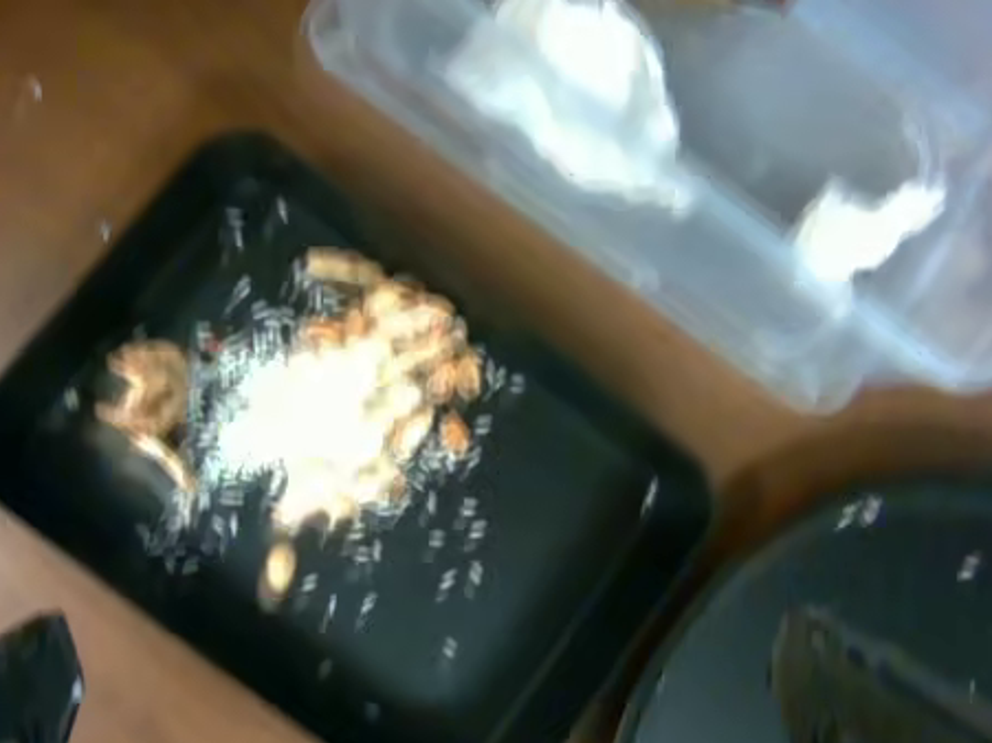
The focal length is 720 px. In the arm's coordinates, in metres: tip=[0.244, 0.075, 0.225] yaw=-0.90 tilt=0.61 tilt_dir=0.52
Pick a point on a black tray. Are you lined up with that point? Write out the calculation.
Black tray: at (441, 689)
Spot straight below the gripper: (372, 546)
Offset right in the image ≈ 0.033 m
Offset up in the image ≈ -0.065 m
Image right, in the arm's axes = (cos(yaw), sin(yaw)) = (cos(-0.90), sin(-0.90)) = (0.622, -0.783)
Image up, in the arm's axes = (-sin(yaw), cos(yaw)) = (0.783, 0.622)
Move = offset right * image right + offset up * image up = 0.033 * (0.622, -0.783) + (-0.065) * (0.783, 0.622) = (-0.030, -0.066) m
Target = tip + move = (0.244, 0.075) + (-0.030, -0.066) = (0.214, 0.009) m
Distance to move = sqrt((-0.030)^2 + (-0.066)^2) = 0.072 m
Lined up (within 0.02 m)? 0.072 >= 0.02, so no
